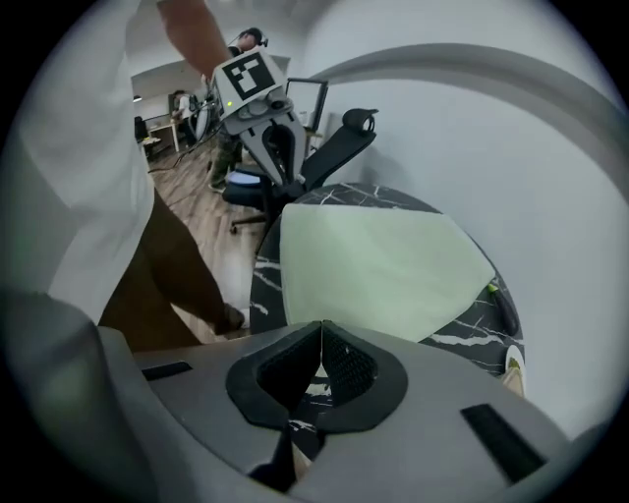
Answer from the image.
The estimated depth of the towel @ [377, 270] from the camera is 230 mm.
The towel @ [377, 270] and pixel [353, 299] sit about 72 mm from each other.
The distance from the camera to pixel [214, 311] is 461 mm.
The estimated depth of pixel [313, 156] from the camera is 983 mm.
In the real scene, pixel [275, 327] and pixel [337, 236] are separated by 179 mm, point to point.
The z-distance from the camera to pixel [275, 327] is 150 mm.
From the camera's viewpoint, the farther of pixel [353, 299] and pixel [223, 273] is pixel [223, 273].
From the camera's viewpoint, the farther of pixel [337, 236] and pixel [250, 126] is pixel [337, 236].
